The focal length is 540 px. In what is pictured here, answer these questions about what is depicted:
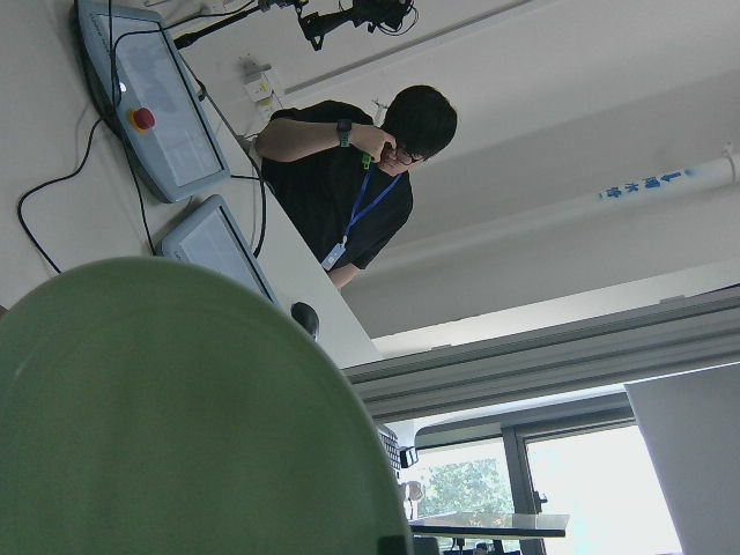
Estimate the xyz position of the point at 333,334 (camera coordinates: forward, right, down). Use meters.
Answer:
(1.386, -0.095, 0.139)

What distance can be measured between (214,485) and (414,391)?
0.984ft

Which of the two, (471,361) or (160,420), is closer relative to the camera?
(160,420)

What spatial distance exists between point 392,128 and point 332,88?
1.06 m

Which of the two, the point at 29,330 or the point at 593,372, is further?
the point at 593,372

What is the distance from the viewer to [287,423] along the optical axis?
192 mm

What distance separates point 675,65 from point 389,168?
157.6 cm

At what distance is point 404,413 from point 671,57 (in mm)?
2424

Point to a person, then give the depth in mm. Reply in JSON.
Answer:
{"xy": [347, 185], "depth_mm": 1571}

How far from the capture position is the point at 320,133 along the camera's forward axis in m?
1.46

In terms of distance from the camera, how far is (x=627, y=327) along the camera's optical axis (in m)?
0.42

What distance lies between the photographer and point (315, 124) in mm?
1471

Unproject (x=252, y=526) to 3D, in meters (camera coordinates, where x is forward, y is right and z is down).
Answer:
(0.184, -0.040, 0.084)

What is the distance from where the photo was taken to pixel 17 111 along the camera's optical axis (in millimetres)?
626

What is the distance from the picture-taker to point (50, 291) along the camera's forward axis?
0.615 ft

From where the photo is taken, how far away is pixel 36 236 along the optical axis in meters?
0.61

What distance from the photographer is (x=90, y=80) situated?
751 millimetres

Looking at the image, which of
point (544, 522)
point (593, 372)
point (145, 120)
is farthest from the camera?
point (544, 522)
